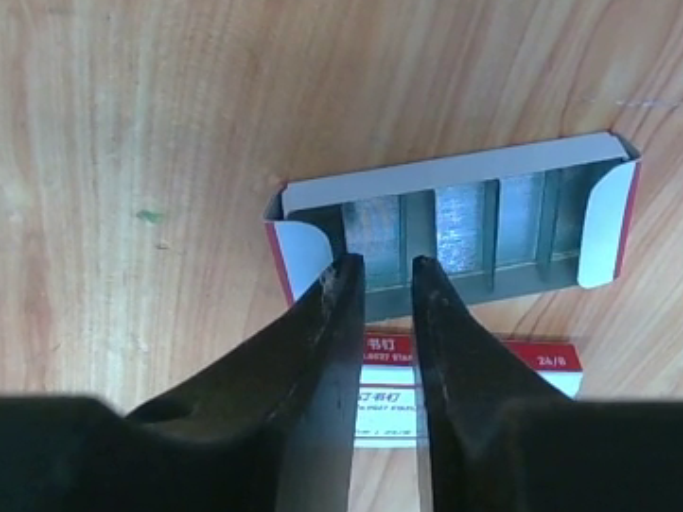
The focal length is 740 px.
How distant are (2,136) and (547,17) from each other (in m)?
0.096

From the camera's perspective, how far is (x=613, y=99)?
0.445 ft

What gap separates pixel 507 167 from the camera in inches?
5.62

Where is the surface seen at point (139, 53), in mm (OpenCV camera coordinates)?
(-33, -33, 120)

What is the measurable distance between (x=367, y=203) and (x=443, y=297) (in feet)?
0.114

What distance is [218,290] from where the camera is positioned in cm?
16.7

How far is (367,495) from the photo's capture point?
259 millimetres

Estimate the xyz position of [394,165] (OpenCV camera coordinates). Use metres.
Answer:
(0.011, -0.018, 0.144)

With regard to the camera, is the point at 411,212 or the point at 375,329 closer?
the point at 411,212

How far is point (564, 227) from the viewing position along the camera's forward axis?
0.157 meters

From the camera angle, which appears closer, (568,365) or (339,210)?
(339,210)

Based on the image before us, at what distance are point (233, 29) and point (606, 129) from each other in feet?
0.247

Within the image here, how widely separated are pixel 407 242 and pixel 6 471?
0.124 metres

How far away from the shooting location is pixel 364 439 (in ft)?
0.657

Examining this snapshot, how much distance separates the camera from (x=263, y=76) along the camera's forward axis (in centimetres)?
12.5

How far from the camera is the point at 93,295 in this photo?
16.4 cm

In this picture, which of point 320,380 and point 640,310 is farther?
point 640,310
